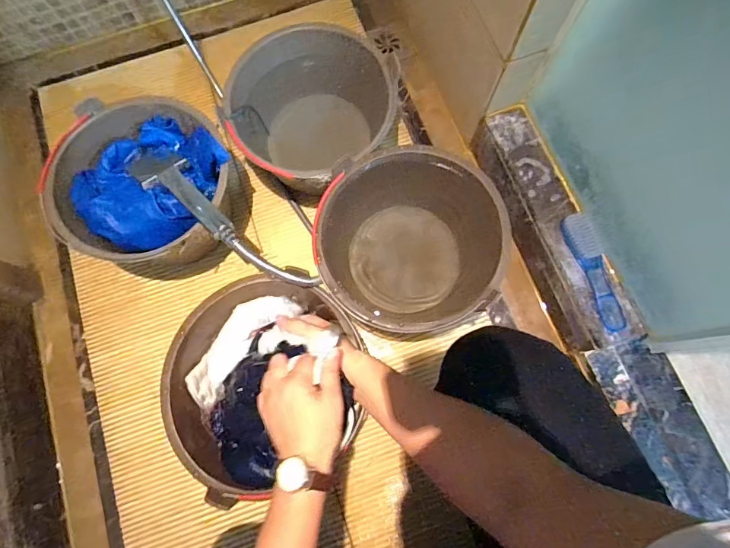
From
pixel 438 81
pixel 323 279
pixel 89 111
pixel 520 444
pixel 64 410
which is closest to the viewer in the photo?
pixel 520 444

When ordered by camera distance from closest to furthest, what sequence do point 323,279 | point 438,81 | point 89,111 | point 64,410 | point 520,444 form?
point 520,444 < point 323,279 < point 89,111 < point 64,410 < point 438,81

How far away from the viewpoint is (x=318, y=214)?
0.627m

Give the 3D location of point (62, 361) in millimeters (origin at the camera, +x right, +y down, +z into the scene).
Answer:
(-556, 161, 769)

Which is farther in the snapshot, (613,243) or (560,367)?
(613,243)

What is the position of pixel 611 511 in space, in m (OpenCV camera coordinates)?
(0.176, 0.170, 0.316)

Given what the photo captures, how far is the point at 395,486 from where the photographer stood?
70.2cm

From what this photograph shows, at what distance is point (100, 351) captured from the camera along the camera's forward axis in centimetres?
75.9

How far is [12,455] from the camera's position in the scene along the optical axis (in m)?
0.642

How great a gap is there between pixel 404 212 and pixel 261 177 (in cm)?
29.7

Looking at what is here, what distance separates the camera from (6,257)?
774mm

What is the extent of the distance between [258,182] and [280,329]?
15.39 inches

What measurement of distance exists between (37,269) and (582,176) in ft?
3.290

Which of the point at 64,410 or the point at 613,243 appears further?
the point at 64,410

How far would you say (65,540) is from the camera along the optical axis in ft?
2.254

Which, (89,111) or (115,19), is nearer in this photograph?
(89,111)

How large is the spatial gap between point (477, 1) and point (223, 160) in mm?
456

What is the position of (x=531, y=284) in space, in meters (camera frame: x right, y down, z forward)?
(0.308, 0.019, 0.809)

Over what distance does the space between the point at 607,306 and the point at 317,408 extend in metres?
0.490

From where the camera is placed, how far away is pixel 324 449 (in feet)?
1.421

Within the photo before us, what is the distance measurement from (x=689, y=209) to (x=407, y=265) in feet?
1.310

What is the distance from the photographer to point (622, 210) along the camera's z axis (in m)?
0.641

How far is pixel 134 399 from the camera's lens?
74.7 centimetres
